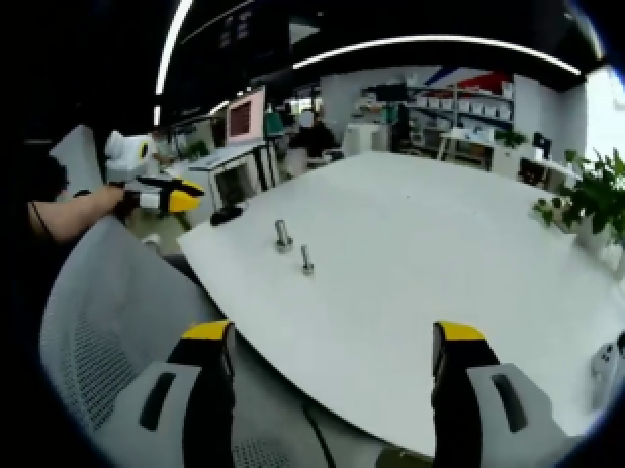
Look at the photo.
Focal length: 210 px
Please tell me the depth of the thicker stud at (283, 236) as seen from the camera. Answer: roughly 41.7 cm
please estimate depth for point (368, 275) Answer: roughly 34.8 cm
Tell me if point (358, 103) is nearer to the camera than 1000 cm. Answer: yes
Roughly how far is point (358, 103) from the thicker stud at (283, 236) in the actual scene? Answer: roughly 584.8 cm
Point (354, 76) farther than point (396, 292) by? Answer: roughly 425.5 cm
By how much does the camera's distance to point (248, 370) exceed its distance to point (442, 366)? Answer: roughly 15.0 cm
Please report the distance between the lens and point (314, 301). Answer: roughly 31.2 cm
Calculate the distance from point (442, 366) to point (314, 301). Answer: roughly 25.8 cm
